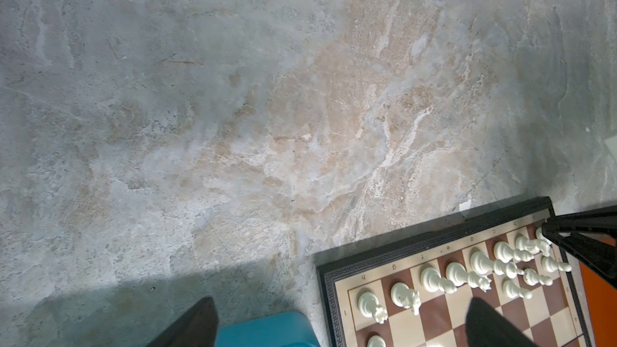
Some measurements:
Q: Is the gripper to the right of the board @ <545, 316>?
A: No.
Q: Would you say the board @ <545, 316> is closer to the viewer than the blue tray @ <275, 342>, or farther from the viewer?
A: Farther.
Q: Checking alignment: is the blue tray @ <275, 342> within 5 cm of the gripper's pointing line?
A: No.
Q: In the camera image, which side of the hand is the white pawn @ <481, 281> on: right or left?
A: Right.
